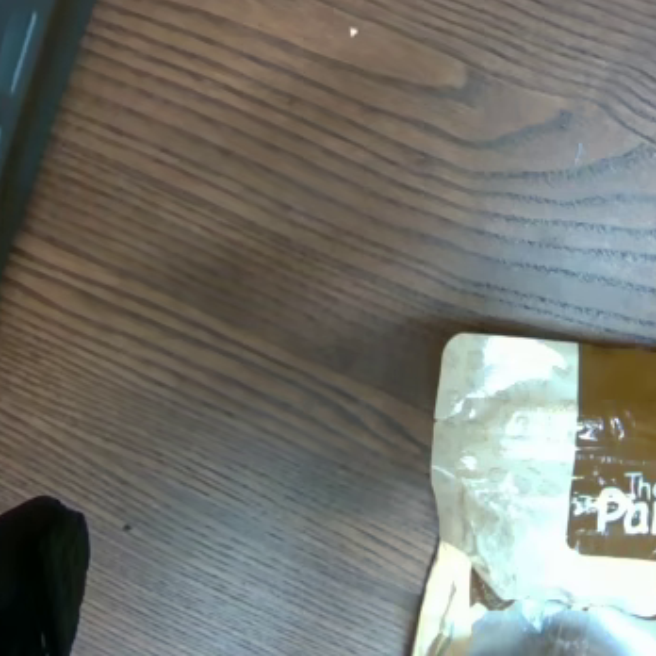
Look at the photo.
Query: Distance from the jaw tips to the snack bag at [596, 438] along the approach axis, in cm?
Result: 8
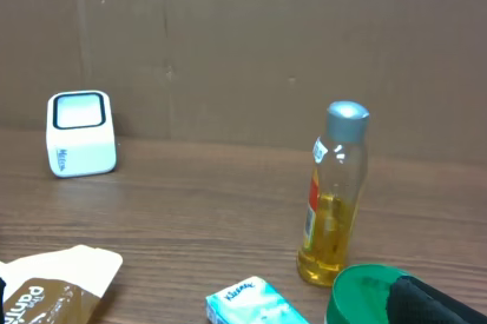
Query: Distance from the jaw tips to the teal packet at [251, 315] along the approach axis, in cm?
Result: 14
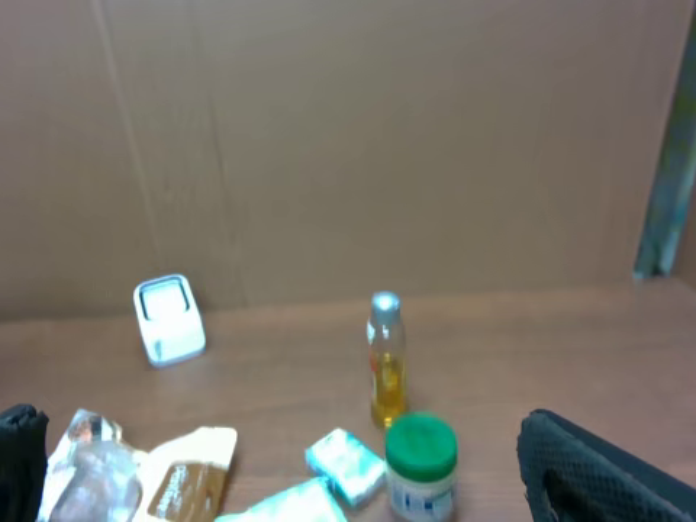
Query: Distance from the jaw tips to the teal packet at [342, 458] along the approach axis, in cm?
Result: 29
